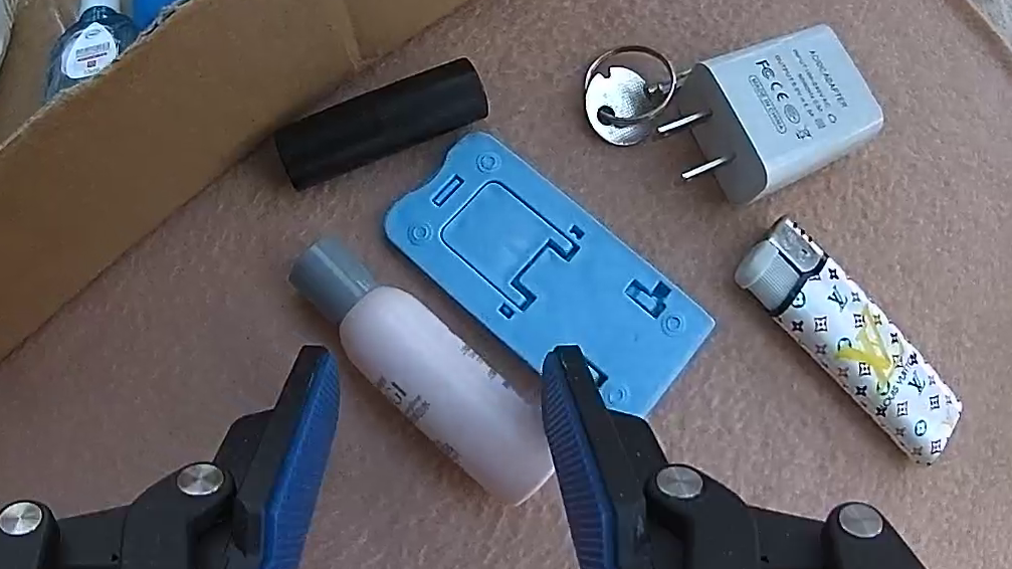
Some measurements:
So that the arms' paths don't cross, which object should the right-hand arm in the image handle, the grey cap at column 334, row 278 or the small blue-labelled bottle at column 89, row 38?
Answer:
the grey cap
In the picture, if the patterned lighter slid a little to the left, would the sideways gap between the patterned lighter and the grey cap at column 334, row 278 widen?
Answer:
no
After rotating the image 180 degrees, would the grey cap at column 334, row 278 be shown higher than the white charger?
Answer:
yes
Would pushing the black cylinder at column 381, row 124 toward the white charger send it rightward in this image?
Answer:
yes
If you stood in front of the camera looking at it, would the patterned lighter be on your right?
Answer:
no
